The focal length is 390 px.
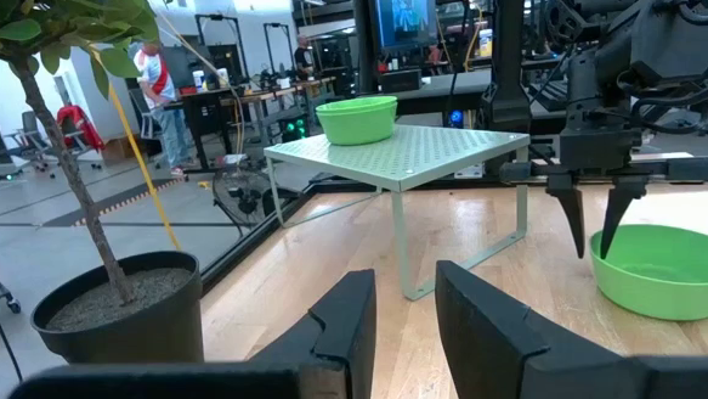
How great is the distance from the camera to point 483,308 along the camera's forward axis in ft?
0.245

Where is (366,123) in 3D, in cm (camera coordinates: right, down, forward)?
(1.6, -10.3, 53.6)

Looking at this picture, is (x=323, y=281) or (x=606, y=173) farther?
(x=323, y=281)

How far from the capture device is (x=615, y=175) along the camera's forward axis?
14.35 inches

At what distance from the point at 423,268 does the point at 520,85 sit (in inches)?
14.61

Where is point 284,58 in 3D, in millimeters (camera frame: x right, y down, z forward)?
(-814, -1647, 4655)

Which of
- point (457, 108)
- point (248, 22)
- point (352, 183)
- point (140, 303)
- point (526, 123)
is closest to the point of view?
point (140, 303)

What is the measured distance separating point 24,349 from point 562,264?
235.1cm

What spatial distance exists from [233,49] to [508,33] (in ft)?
13.339

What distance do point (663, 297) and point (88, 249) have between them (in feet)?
10.749

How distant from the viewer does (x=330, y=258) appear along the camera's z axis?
1.760 ft

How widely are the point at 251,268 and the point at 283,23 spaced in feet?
15.088

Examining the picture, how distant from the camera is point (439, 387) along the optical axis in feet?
0.989

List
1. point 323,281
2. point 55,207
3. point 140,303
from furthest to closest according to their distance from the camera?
point 55,207, point 323,281, point 140,303

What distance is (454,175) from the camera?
2.499ft

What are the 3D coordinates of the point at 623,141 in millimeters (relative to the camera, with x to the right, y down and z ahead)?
(239, -51, 340)

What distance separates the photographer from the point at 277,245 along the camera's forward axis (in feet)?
2.002

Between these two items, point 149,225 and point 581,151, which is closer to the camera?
point 581,151

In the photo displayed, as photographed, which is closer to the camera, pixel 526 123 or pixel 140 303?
pixel 140 303

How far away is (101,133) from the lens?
526.3cm

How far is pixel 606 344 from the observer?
12.41 inches

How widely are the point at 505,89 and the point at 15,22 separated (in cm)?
61.5

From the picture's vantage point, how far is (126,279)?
0.344 metres
